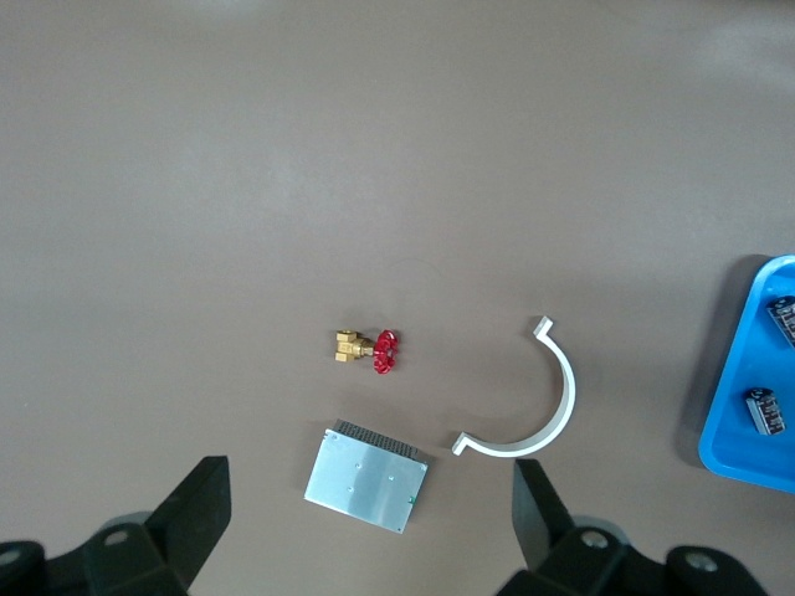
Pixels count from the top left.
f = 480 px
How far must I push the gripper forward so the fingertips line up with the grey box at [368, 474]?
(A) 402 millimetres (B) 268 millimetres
(A)
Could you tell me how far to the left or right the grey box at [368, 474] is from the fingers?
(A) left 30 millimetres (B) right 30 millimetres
(A)
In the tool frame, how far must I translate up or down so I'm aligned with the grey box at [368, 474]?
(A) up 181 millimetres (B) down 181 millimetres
(B)
